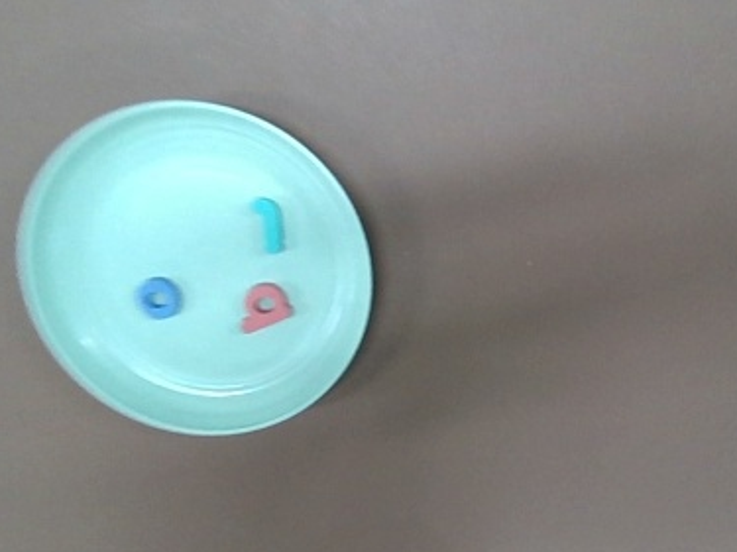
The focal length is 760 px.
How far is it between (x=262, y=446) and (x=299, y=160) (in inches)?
7.56

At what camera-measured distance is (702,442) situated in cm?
48.9

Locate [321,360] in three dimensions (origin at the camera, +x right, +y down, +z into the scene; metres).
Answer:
(-0.028, 0.052, 0.469)

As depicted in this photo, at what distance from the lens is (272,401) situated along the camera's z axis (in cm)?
47.7

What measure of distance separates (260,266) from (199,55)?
121 mm

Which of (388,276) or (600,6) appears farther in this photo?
(388,276)

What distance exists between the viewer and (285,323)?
47.4cm

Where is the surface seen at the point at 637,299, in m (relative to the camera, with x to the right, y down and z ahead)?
(0.169, 0.015, 0.466)

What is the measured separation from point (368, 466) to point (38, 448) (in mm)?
217

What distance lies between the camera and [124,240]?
1.529 ft

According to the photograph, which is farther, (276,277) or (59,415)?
(59,415)

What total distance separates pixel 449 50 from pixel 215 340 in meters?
0.221

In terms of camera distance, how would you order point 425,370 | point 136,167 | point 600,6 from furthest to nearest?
point 425,370, point 136,167, point 600,6

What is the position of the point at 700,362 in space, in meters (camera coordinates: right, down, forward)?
(0.216, 0.056, 0.475)

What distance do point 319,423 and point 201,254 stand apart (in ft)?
0.430

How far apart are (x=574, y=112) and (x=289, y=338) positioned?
21.6 centimetres

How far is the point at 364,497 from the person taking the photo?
0.510 meters

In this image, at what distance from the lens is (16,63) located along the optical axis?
0.450 metres

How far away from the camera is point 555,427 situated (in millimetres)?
491

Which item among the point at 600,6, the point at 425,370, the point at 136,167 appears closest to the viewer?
the point at 600,6

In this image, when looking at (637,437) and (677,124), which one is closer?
(677,124)

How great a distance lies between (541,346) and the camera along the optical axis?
477 mm

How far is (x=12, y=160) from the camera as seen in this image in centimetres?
46.3
